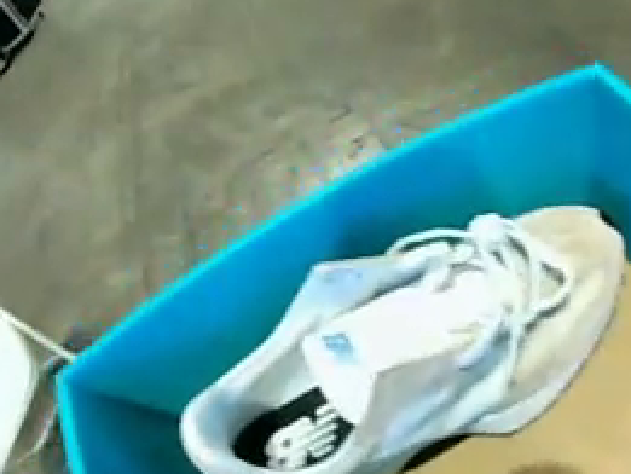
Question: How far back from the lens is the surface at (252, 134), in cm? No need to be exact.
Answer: 187 centimeters, roughly.

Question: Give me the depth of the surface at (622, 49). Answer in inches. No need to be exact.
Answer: It's about 60 inches away.

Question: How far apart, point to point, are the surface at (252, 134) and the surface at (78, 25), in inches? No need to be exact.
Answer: Best guess: 122 inches.

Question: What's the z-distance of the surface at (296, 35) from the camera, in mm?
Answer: Close to 2193 millimeters.

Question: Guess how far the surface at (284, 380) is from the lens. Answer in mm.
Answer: Around 303 millimeters.

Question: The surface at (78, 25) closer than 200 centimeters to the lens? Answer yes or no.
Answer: No

